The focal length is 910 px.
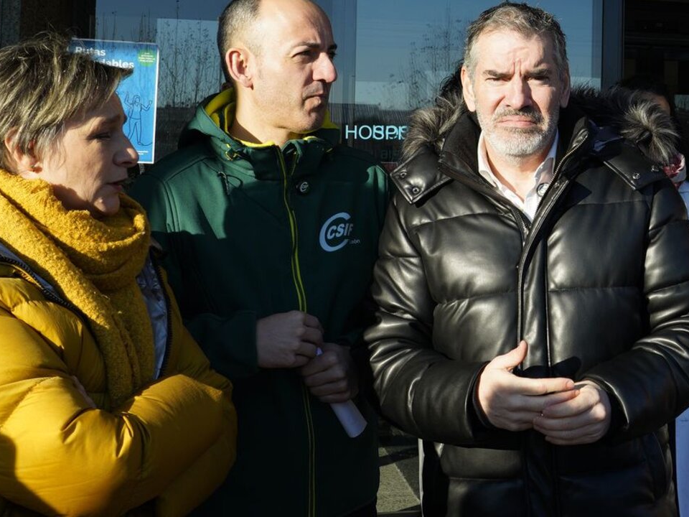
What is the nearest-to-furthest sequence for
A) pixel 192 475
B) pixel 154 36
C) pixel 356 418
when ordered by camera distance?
pixel 192 475, pixel 356 418, pixel 154 36

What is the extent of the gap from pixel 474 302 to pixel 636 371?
436mm

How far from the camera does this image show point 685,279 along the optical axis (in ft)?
7.85

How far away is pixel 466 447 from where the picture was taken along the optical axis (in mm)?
2454

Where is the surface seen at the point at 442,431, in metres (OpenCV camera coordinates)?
(0.25, 0.44, 2.32)

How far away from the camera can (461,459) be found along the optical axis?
2457 mm

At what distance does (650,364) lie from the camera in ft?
7.45

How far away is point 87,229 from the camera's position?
2.07 m

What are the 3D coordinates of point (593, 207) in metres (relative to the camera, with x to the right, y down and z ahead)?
(0.66, -0.13, 2.44)

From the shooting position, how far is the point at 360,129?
6016mm

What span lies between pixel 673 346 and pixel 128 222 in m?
1.40

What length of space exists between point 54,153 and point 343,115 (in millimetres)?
4050

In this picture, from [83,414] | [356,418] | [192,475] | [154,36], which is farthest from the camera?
[154,36]

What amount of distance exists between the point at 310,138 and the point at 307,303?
49cm

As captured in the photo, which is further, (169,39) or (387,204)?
(169,39)

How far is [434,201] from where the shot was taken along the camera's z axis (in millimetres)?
2558

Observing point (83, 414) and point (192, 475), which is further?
point (192, 475)

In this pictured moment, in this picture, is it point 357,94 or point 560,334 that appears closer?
point 560,334

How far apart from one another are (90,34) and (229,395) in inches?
166

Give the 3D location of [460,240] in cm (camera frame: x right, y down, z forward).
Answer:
(31, -5, 247)

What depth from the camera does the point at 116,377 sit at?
2017 millimetres

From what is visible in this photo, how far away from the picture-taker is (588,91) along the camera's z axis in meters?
2.91

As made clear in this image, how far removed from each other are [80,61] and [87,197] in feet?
1.05
